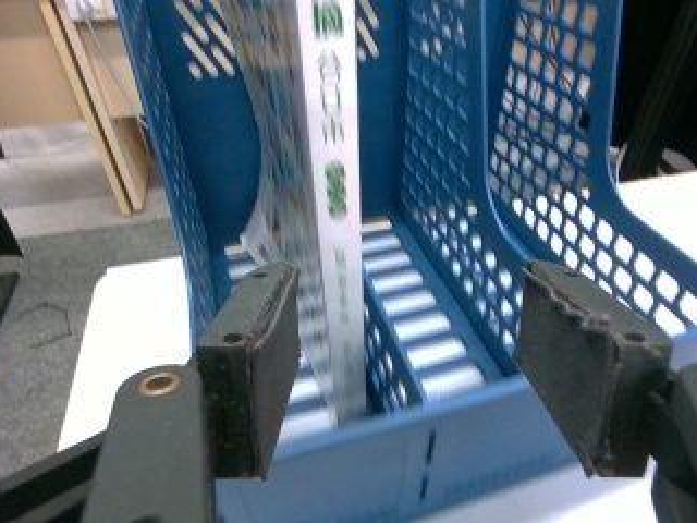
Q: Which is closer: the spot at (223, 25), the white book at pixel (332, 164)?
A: the white book at pixel (332, 164)
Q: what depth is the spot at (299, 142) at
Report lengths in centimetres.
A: 17.0cm
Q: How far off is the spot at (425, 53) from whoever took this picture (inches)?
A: 12.0in
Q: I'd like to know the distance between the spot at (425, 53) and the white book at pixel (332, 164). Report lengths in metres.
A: 0.187m
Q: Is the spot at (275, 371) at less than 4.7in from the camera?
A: yes
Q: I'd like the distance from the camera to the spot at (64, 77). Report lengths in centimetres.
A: 132.3cm
